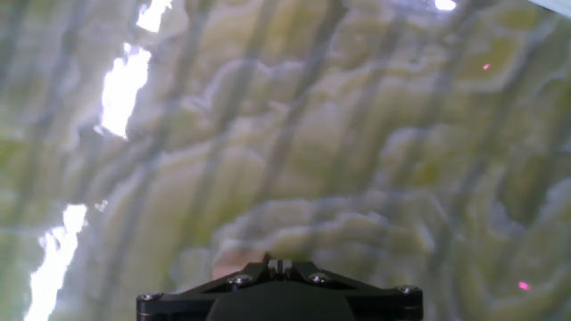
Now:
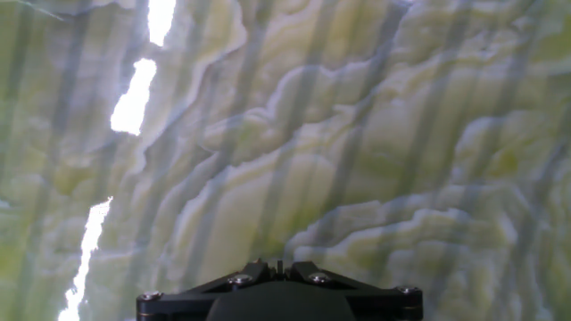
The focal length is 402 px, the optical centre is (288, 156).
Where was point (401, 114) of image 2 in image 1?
[331, 117]
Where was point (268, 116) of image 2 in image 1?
[204, 105]
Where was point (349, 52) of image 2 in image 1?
[286, 50]
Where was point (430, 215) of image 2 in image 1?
[353, 217]
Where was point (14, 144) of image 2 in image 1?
out of view
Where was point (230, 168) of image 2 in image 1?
[163, 154]
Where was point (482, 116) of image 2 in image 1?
[407, 126]
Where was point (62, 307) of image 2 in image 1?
out of view
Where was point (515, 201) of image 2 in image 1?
[432, 211]
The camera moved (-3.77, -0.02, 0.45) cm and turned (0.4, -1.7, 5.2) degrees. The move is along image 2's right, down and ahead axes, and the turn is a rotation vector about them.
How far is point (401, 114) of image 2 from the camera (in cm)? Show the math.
In image 1: (331, 117)
Lens distortion: small
Corrected for the turn = (331, 117) rotated by (-0.4, 1.7, -5.2) degrees = (339, 115)
Parallax in x = 339 - 401 = -62 px
Pixels from centre = 339 - 288 = 51 px
Depth = (focal length * move right - pixels from centre * move ahead) / parallax = (402 * (-3.77) - 51 * 0.45) / (-62) = (-1515.54 - 22.95) / (-62) = -1538.49 / (-62) = 24.8 cm
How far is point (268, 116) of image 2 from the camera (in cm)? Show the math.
In image 1: (204, 105)
Lens distortion: small
Corrected for the turn = (204, 105) rotated by (-0.4, 1.7, -5.2) degrees = (212, 115)
Parallax in x = 212 - 268 = -56 px
Pixels from centre = 212 - 288 = -76 px
Depth = (focal length * move right - pixels from centre * move ahead) / parallax = (402 * (-3.77) - (-76) * 0.45) / (-56) = (-1515.54 - (-34.2)) / (-56) = -1481.34 / (-56) = 26.5 cm
